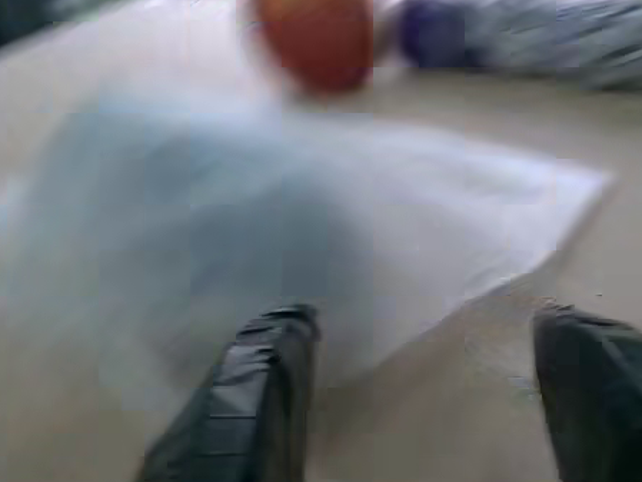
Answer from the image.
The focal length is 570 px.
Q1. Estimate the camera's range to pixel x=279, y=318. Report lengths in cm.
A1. 8.9cm.

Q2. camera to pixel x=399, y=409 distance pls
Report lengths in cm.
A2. 16.1cm.

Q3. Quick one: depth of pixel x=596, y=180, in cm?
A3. 23.1cm.

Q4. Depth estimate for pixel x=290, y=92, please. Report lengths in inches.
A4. 15.6in.

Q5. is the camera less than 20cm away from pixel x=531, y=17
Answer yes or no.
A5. No.

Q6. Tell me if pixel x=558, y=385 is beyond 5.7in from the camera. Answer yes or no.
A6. No.

